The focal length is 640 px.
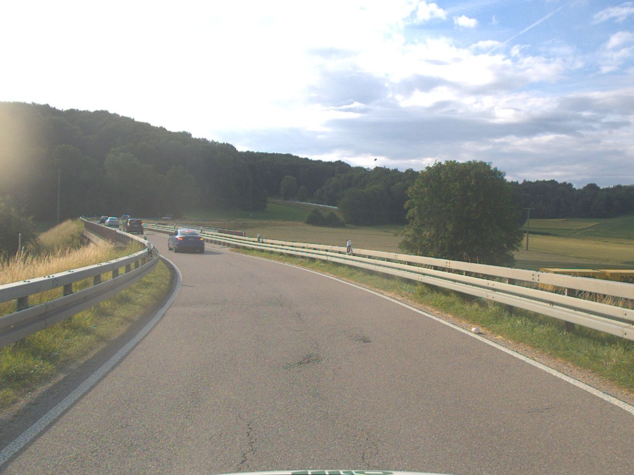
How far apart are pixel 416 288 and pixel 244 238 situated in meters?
27.4

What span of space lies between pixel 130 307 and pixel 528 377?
8.67m

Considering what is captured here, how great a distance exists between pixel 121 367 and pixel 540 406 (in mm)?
4684

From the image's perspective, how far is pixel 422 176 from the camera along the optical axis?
180ft

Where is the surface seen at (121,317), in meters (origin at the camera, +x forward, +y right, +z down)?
(11.51, -3.54, 1.38)

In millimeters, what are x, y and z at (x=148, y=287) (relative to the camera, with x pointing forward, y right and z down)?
(16910, -4457, 1267)

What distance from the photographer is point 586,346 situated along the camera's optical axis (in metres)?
7.91

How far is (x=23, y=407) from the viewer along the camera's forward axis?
5.92 meters

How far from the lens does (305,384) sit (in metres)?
6.59

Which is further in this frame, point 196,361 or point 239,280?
point 239,280

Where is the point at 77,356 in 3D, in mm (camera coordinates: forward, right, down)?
(8051, -3026, 1428)

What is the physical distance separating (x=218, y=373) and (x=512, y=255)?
2010 inches

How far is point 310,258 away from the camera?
2840 cm

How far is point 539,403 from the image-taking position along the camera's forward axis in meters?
5.68

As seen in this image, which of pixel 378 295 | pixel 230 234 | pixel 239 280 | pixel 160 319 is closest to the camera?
pixel 160 319

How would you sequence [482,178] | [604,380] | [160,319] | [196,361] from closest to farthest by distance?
[604,380] → [196,361] → [160,319] → [482,178]

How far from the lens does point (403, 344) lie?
29.0 ft

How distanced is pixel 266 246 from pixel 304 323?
25.5 metres

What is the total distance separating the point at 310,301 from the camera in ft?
47.4

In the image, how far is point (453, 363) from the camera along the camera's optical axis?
750 cm

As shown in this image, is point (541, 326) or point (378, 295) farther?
point (378, 295)

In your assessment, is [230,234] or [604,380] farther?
[230,234]

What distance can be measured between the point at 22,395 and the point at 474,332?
6.36 m
